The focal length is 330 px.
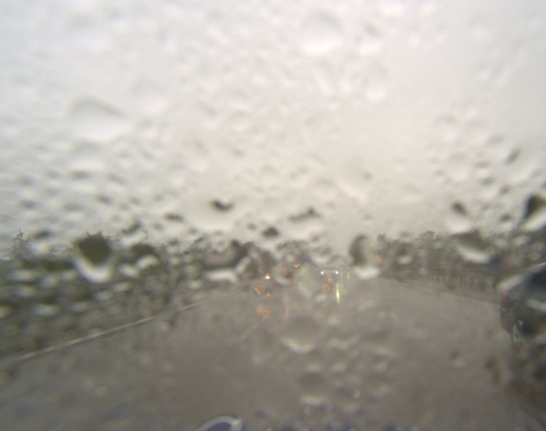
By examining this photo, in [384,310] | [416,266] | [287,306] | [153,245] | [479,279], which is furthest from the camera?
[153,245]

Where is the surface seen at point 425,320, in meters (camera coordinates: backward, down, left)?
(-8.32, 2.88, -4.23)

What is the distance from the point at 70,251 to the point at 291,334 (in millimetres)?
34251

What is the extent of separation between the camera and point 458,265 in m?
21.4

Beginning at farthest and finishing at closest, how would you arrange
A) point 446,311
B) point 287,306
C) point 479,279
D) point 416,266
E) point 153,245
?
1. point 153,245
2. point 416,266
3. point 479,279
4. point 287,306
5. point 446,311

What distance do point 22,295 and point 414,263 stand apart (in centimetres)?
3137

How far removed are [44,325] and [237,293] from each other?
1069cm

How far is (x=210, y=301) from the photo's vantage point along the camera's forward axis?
16837mm

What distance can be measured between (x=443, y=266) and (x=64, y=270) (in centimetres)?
3511

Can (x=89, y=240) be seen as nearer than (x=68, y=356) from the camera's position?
No

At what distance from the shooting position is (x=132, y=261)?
27.6 m

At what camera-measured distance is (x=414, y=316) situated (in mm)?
9145

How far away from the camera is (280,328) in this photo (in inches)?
323

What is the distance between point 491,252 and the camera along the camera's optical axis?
50.5 meters

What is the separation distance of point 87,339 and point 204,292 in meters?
14.2

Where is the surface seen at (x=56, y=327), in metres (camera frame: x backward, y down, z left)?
(-11.21, 3.64, 6.69)

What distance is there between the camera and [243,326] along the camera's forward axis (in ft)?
29.8

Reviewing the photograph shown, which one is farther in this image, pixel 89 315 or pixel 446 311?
pixel 89 315

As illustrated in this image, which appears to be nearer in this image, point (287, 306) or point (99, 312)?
point (287, 306)

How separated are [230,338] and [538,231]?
4988 centimetres

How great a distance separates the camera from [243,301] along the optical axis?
15914 millimetres

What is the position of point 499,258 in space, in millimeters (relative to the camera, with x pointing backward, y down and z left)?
(-48071, 6741, -36412)

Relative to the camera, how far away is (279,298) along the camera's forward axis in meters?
16.6
